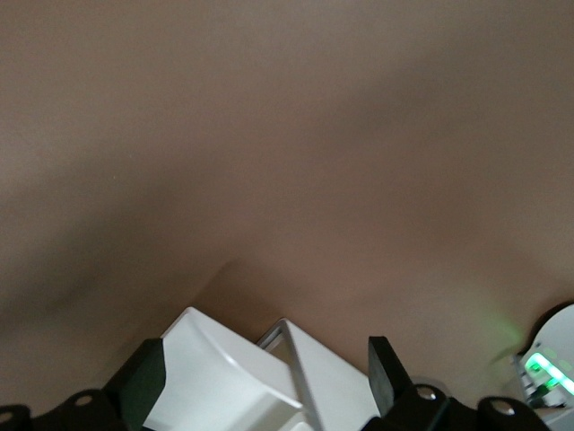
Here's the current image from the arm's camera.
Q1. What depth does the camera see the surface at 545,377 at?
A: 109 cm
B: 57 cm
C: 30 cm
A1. B

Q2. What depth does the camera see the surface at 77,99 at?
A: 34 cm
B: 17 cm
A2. A

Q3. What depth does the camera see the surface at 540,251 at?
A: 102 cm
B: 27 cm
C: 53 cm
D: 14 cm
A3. C

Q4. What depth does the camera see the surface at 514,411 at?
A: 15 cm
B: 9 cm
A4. B

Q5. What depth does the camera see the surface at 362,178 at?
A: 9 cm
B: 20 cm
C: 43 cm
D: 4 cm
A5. C

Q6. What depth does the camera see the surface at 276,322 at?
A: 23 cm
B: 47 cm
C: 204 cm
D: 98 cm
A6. B

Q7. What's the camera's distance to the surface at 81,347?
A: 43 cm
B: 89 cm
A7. A

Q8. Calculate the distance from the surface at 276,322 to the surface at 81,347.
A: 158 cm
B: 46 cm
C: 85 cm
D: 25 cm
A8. D

